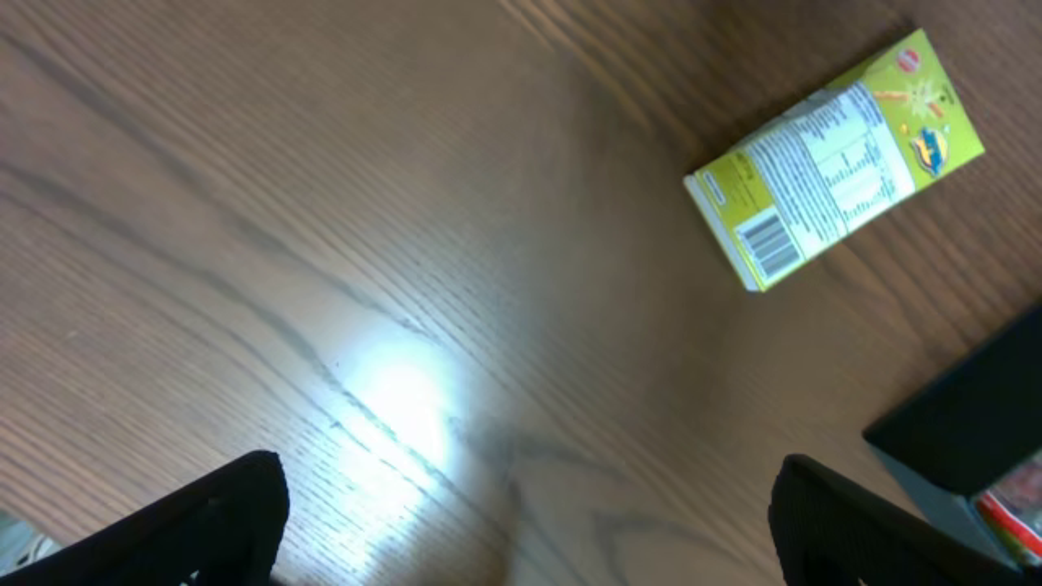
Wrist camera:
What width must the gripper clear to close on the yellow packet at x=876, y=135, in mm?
About 76 millimetres.
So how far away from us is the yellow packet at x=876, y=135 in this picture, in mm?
I'd say 287 millimetres.
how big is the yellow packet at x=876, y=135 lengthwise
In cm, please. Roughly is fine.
I'd put the yellow packet at x=876, y=135 at 15 centimetres.
